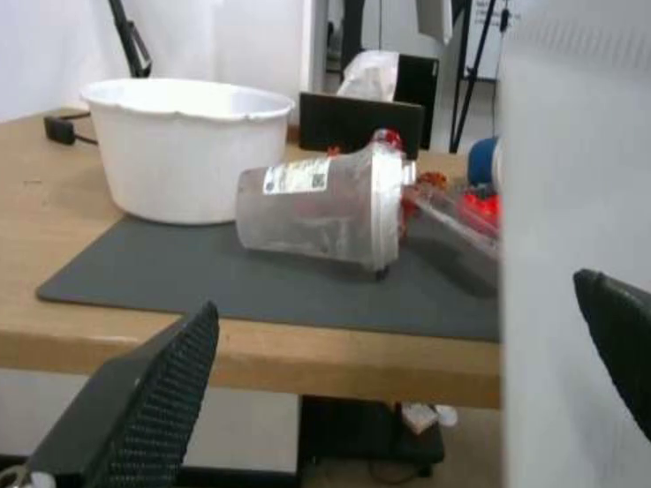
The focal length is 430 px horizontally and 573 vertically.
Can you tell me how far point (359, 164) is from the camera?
35.8 cm

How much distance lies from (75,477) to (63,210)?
18.09 inches

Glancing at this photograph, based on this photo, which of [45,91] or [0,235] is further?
[45,91]

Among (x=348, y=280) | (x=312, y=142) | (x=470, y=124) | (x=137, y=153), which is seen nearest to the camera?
(x=348, y=280)

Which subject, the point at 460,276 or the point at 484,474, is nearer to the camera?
the point at 460,276

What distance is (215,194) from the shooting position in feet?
1.430

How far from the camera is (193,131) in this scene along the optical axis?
0.405m

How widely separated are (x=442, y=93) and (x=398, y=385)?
266.5 centimetres

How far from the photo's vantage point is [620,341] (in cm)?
9.3

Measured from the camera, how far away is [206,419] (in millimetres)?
1087

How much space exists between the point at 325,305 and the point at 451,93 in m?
2.613

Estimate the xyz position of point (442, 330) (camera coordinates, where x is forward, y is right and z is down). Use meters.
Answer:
(0.315, 0.088, 0.049)

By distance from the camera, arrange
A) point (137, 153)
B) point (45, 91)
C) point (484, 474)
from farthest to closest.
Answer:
point (484, 474) > point (45, 91) > point (137, 153)

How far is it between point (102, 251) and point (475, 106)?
2838 mm

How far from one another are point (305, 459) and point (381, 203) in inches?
38.74

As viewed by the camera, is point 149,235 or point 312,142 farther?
point 312,142

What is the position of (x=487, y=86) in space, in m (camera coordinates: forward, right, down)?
(2.799, 1.076, -0.782)

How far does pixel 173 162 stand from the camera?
41.6cm

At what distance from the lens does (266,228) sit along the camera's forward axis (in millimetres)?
381

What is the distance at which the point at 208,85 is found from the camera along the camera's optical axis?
23.39 inches

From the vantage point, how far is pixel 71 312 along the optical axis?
30.7cm

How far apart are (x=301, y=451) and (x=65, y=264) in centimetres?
90.2

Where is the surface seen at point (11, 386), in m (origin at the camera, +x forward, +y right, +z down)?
(1.075, -0.750, 0.258)
